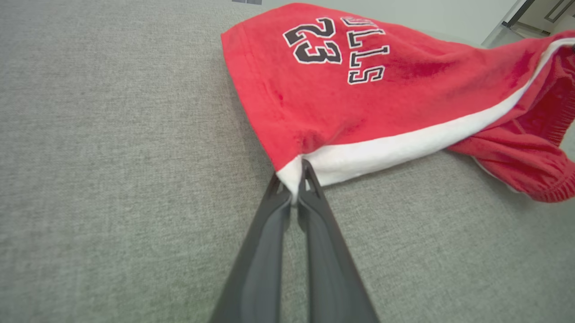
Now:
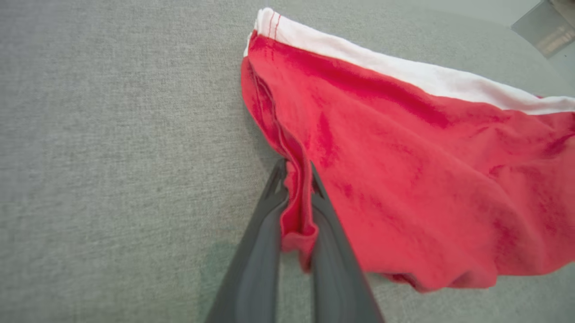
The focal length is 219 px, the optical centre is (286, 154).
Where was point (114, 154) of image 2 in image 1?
[55, 73]
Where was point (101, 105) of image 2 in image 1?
[57, 48]
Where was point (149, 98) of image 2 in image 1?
[96, 45]
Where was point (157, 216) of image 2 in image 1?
[74, 110]
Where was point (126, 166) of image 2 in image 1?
[61, 80]
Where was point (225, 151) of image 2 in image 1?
[149, 76]
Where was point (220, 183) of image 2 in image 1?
[137, 94]
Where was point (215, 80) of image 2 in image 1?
[154, 39]
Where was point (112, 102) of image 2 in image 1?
[66, 47]
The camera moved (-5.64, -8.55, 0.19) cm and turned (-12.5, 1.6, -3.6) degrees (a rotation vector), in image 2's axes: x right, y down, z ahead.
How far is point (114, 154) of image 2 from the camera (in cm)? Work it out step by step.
Match in image 1: (55, 73)
Lens distortion: too large to triangulate
Depth ≈ 10.8 cm
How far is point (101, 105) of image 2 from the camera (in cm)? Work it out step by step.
Match in image 1: (57, 48)
Lens distortion: too large to triangulate
Depth ≈ 11.7 cm
